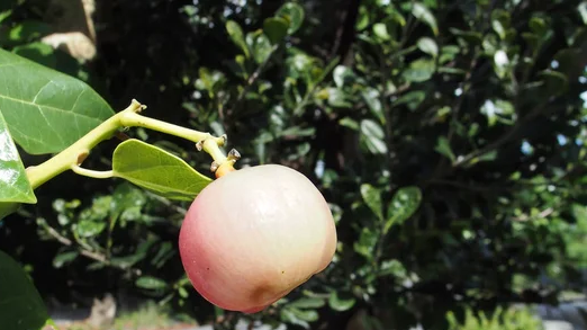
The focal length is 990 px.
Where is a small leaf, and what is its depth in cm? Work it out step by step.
Position in the image: (157, 170)
Edges: (114, 152), (201, 189)
Apparent size = sqrt((201 - 114)^2 + (189 - 152)^2) = 95 px
Real size: about 2.3 cm
Distance from the camera = focal length * real size / apparent size = 990 * 2.3 / 95 = 24.0 cm
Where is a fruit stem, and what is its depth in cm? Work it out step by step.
Position in the image: (175, 131)
Edges: (123, 112), (227, 159)
Apparent size = sqrt((227 - 123)^2 + (159 - 112)^2) = 114 px
Real size: about 2.6 cm
Distance from the camera = focal length * real size / apparent size = 990 * 2.6 / 114 = 22.6 cm
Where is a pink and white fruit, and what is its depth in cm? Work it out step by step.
Position in the image: (255, 237)
Edges: (188, 275), (324, 198)
Apparent size = sqrt((324 - 188)^2 + (275 - 198)^2) = 156 px
Real size: about 3.5 cm
Distance from the camera = focal length * real size / apparent size = 990 * 3.5 / 156 = 22.2 cm
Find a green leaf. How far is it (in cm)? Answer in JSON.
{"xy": [39, 100], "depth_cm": 26.2}
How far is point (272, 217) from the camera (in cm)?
21.8
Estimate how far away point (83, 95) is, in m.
0.267
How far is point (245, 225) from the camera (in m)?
0.219
